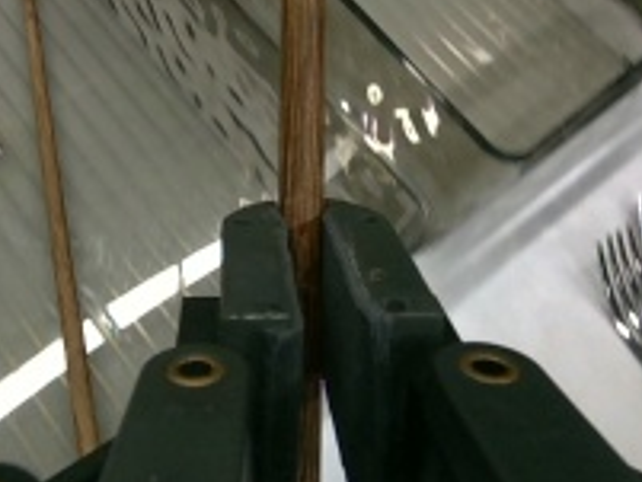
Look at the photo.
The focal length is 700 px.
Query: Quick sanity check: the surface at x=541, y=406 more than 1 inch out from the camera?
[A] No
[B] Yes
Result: B
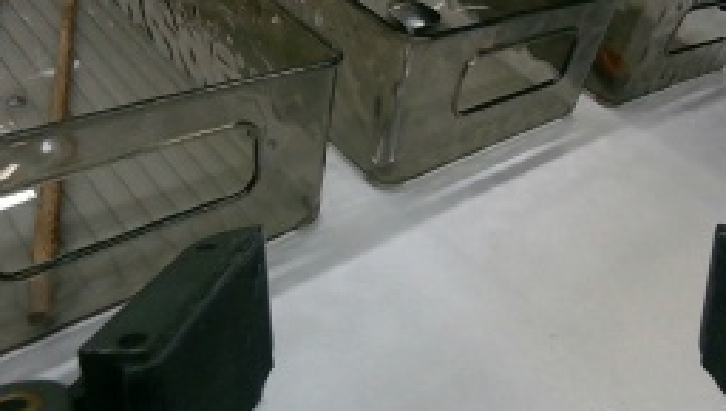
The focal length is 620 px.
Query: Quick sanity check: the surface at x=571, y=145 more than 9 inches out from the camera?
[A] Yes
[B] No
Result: A
